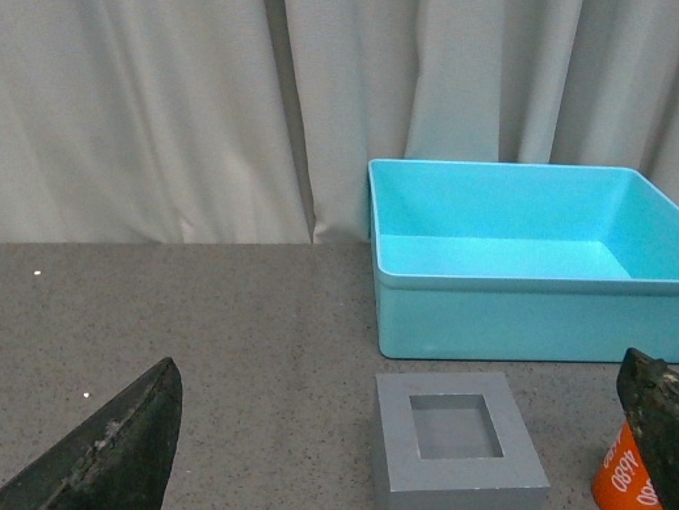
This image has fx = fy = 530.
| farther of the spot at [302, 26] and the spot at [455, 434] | The spot at [302, 26] |
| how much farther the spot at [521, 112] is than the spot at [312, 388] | 6.4 inches |
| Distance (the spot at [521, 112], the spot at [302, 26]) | 10.7 inches |
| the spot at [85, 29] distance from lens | 20.8 inches |
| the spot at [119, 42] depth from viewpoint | 21.0 inches |
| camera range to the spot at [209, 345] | 19.2 inches |
